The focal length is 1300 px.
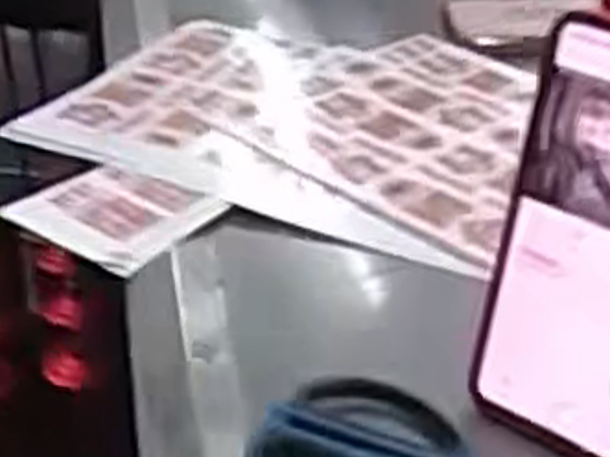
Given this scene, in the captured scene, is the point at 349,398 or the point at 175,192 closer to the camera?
the point at 349,398

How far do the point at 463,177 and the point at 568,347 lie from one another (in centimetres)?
24.1

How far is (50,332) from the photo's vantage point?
51.85 inches

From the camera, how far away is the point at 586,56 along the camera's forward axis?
0.492 m

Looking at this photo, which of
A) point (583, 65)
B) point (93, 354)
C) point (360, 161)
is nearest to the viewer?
point (583, 65)

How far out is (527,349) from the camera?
52.7 cm

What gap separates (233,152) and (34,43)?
1077 millimetres

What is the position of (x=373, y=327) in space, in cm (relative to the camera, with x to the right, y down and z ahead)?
(3.6, 5.2, 68.6)

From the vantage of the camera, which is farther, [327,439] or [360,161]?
[360,161]

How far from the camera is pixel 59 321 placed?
1359 millimetres

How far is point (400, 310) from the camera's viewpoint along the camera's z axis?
0.679 metres

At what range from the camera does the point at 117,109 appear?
762mm

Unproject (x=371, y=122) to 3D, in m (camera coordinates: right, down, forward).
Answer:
(0.040, -0.064, 0.790)

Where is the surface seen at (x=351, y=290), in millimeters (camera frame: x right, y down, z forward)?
(24, 32, 680)

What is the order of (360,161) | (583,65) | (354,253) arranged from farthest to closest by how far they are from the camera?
(360,161), (354,253), (583,65)

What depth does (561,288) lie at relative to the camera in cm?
51.2

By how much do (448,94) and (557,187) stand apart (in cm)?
34.4

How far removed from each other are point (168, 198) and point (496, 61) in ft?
0.870

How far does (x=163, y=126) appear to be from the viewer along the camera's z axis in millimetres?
759

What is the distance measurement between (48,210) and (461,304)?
218 mm

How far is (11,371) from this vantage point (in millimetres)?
1275

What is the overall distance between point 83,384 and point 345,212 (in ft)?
2.121

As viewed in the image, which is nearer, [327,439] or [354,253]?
[327,439]
